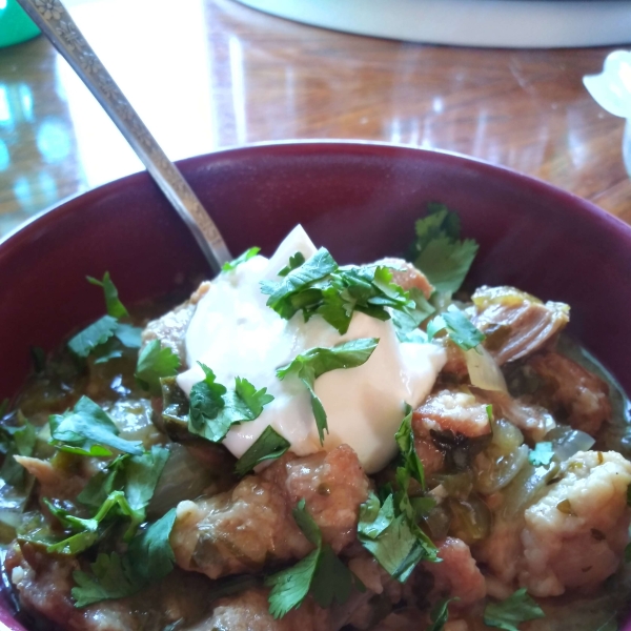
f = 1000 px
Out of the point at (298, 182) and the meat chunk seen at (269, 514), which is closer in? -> the meat chunk seen at (269, 514)
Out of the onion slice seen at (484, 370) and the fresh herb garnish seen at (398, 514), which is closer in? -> the fresh herb garnish
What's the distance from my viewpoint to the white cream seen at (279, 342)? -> about 221 millimeters
